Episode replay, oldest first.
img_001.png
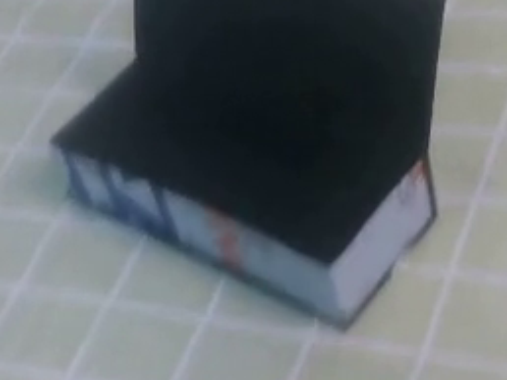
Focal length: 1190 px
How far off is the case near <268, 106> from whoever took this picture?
approximately 0.518 m
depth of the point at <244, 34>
approximately 0.515 m
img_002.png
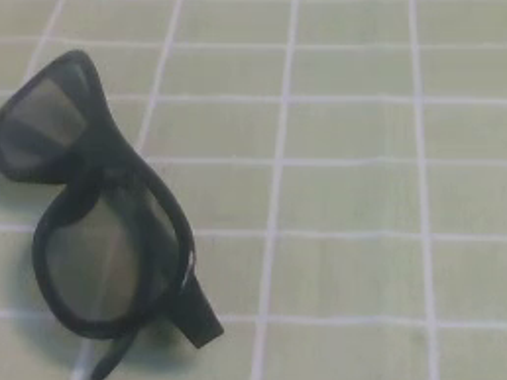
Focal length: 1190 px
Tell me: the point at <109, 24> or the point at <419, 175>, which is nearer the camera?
the point at <419, 175>
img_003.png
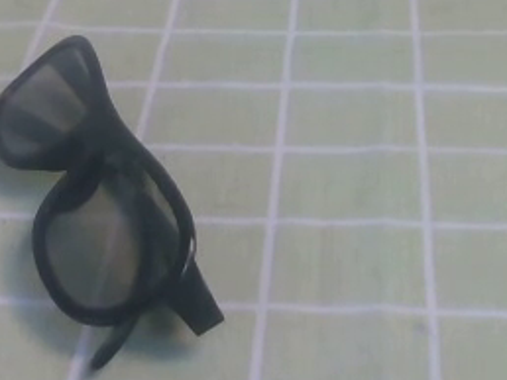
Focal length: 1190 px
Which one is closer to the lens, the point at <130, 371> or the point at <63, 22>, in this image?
the point at <130, 371>
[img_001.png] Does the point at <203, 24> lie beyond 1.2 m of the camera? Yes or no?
no
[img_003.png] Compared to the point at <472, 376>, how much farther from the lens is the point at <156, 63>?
approximately 0.137 m
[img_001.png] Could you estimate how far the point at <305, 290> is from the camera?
approximately 0.477 m
